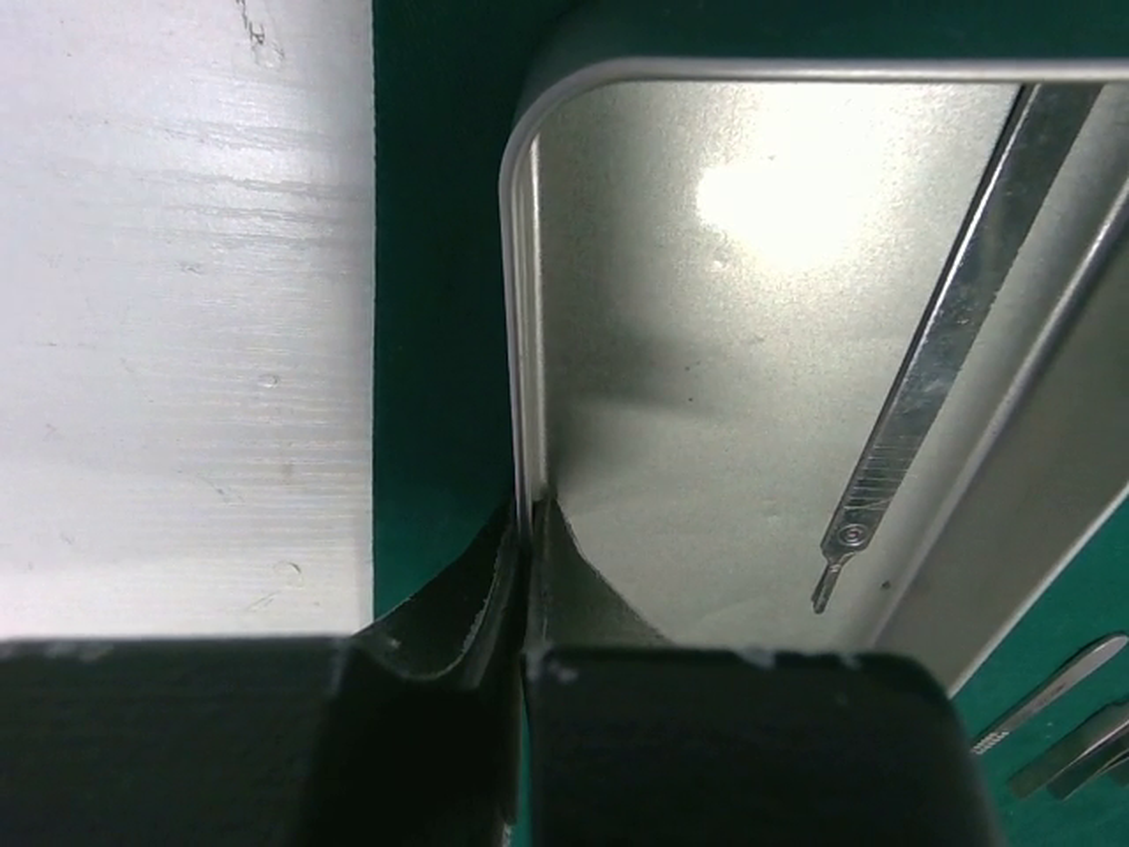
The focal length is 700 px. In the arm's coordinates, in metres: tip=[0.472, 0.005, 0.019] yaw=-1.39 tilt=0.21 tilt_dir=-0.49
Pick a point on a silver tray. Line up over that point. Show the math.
Silver tray: pixel (731, 228)
Going straight down, the gripper lands at: (537, 508)
Gap right in the picture ~ 0.030 m
Gap up in the picture ~ 0.066 m
Picture right, in the arm's axes = (cos(yaw), sin(yaw)) = (cos(-1.39), sin(-1.39)) = (0.180, -0.984)
Picture up, in the arm's axes = (-sin(yaw), cos(yaw)) = (0.984, 0.180)
Move = gap right * picture right + gap up * picture up = 0.030 * (0.180, -0.984) + 0.066 * (0.984, 0.180) = (0.070, -0.018) m
Target = tip + move = (0.472, 0.005) + (0.070, -0.018) = (0.542, -0.013) m
Length of the move = sqrt(0.070**2 + (-0.018)**2) = 0.072 m
Already lined up (within 0.02 m)? 0.072 >= 0.02, so no
